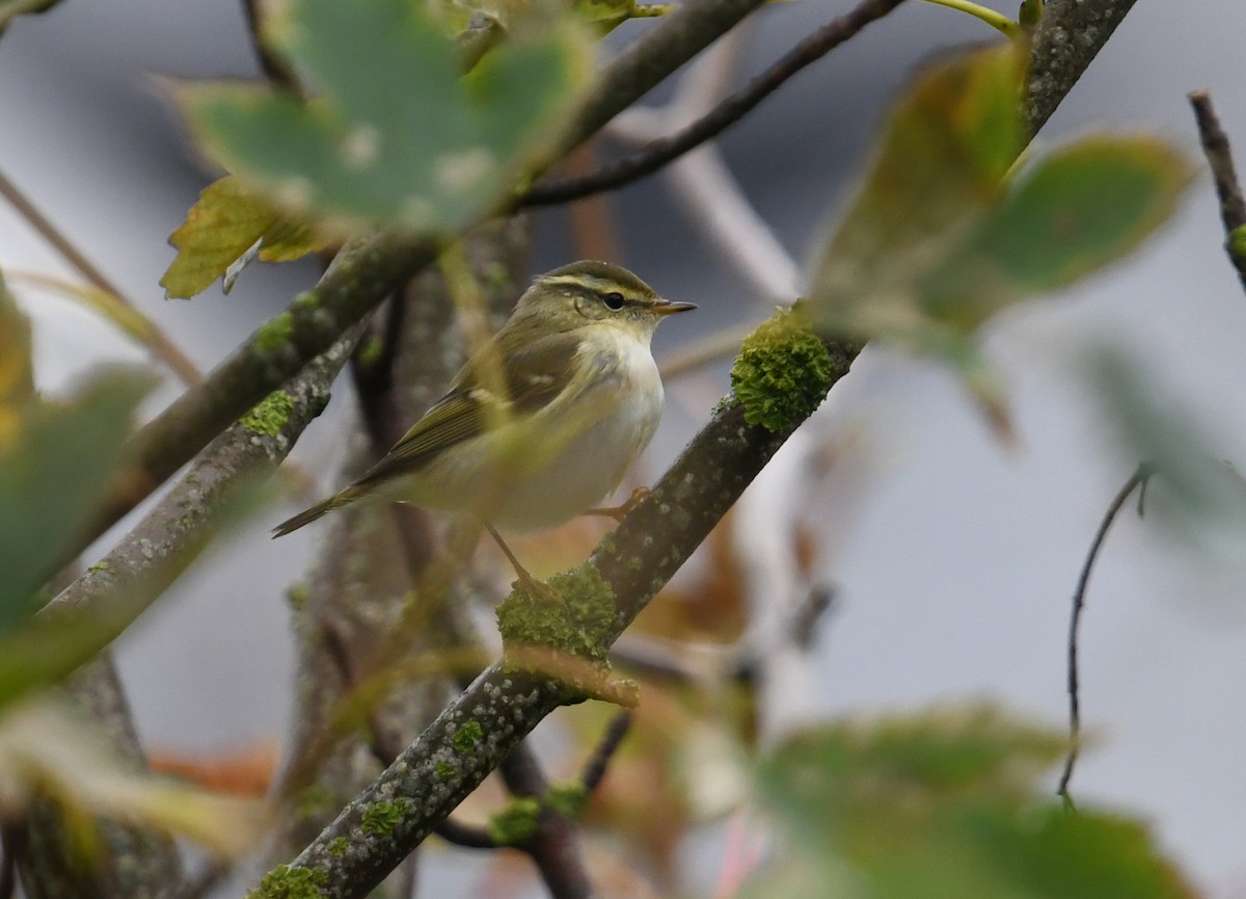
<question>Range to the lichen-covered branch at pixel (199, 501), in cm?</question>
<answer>51.6 cm.</answer>
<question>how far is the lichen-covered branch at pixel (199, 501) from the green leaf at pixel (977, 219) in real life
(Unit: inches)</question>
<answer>The distance is about 10.3 in.</answer>
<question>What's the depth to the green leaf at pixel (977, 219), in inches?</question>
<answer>About 12.3 in.</answer>
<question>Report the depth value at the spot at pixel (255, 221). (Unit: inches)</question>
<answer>Close to 16.3 in.</answer>
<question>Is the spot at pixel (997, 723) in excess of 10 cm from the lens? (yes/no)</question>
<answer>yes</answer>
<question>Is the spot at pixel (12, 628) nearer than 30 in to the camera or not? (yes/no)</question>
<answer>yes</answer>
